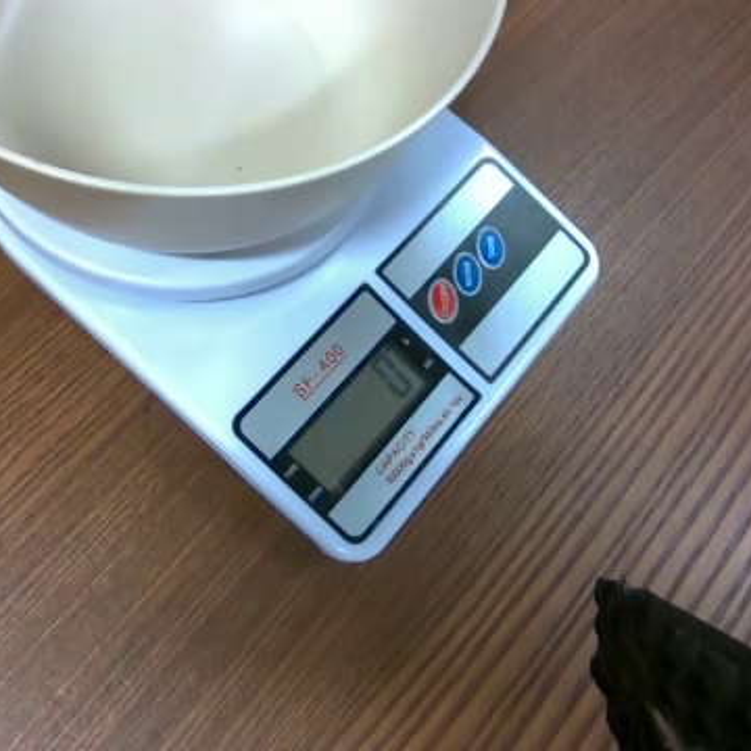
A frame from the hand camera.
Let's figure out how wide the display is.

roughly 20 mm

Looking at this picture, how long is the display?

roughly 50 mm

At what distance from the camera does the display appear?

roughly 223 mm

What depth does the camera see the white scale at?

roughly 223 mm

